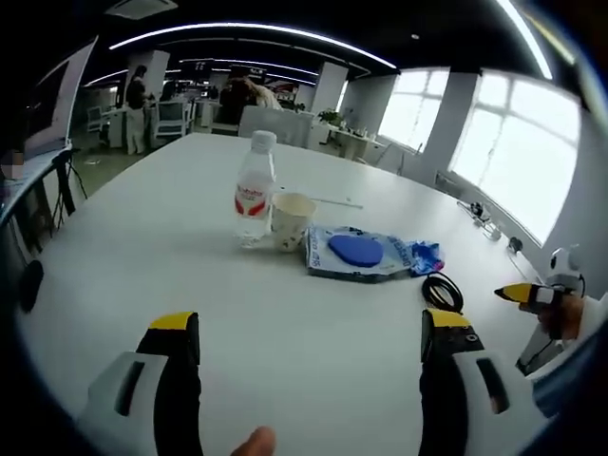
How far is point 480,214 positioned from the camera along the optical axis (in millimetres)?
1178

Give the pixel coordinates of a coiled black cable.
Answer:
[442, 291]

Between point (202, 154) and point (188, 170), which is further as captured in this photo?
point (202, 154)

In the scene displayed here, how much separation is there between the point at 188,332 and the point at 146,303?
0.582 feet

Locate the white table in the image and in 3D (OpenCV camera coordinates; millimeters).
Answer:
(171, 247), at (-217, 34, 258)

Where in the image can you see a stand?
(65,176)

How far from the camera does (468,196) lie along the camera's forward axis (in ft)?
6.269

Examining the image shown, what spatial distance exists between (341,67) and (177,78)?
448.2 cm

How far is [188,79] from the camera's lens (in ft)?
7.344

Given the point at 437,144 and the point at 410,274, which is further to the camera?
the point at 437,144

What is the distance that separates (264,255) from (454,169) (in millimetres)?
2917

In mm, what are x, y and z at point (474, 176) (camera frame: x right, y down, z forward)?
(2093, -632, 1859)

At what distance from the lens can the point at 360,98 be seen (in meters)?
4.984

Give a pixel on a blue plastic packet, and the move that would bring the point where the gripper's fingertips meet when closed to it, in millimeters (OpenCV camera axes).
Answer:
(366,254), offset (104, 1, 227)

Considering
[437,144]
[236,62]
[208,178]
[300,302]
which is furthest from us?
[236,62]

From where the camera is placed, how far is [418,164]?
1.434m

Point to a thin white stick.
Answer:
(324, 200)

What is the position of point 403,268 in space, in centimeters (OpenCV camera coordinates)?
(17.3, 8.0, 34.0)

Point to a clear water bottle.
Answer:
[255, 190]

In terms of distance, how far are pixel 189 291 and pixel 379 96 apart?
5495 mm

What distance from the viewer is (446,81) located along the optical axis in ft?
7.013

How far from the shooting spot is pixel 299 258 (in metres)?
0.323

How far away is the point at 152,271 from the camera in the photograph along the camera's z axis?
0.210 meters
